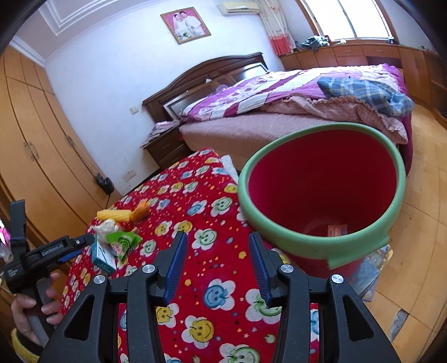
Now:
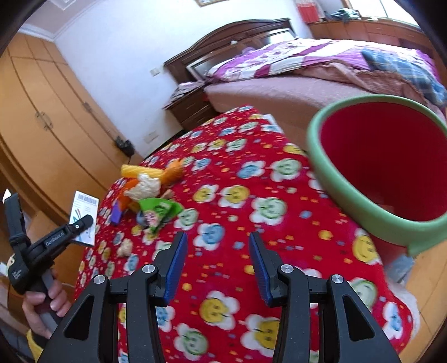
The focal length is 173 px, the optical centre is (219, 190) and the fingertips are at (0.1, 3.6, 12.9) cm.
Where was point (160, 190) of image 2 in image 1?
[131, 225]
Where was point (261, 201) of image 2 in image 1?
[200, 232]
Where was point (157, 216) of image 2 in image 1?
[121, 247]
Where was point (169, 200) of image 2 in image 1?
[134, 234]
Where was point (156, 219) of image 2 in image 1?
[121, 249]
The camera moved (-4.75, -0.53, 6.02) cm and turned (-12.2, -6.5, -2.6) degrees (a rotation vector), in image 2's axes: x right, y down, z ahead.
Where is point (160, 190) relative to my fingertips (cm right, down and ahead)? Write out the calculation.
In image 1: (131, 225)
Lens distortion: too large to triangulate
Depth by eye ≈ 30.1 cm
Right of the camera ≈ -10.8 cm
Down from the camera ≈ -0.1 cm
From the fingertips = (right, down, depth) - fingertips = (-10.8, -0.1, 30.1) - (0.1, 3.6, 12.9) = (-10.9, -3.7, 17.2) cm
Is that point where the fingertips would close? no
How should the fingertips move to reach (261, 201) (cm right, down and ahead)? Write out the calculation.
In image 1: (200, 232)
Lens distortion: small
With the camera's turn undone = (200, 232) rotated by (12.2, 6.5, 2.6) degrees = (219, 194)
Parallax in x = 219 - 261 = -42 px
Pixels from centre = 219 - 219 = 0 px
Depth = (focal length · move right - pixels from centre · move ahead) / parallax = (173 · (-4.75) - 0 · 6.02) / (-42) = (-821.75 - 0) / (-42) = -821.75 / (-42) = 19.6 cm
Right of the camera = (x - centre x) · depth / focal length = (261 - 219) · 19.6 / 173 = 4.8 cm
Down from the camera = (y - centre y) · depth / focal length = (201 - 190) · 19.6 / 173 = 1.2 cm
From the fingertips = (right, down, depth) - fingertips = (4.8, 1.2, 19.6) - (0.1, 3.6, 12.9) = (4.7, -2.4, 6.7) cm
Is that point where the fingertips would close? no
